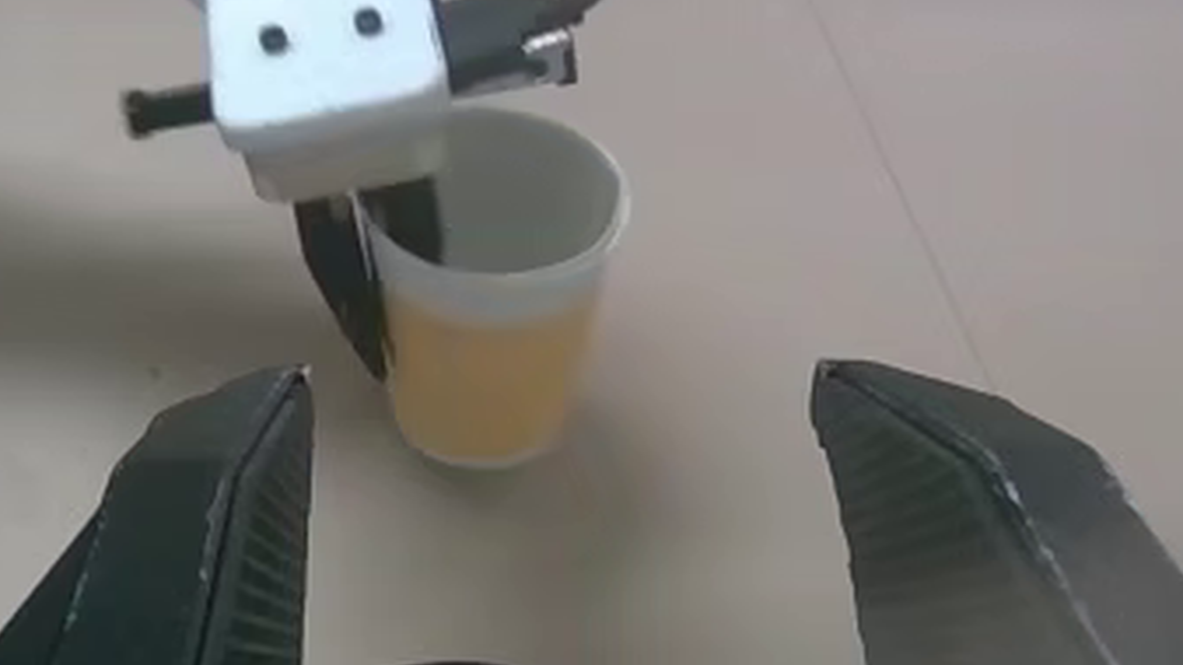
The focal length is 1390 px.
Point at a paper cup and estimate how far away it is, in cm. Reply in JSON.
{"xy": [488, 306], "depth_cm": 34.6}
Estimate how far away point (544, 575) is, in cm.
38.8
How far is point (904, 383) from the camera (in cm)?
9.3
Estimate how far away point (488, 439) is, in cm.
38.6
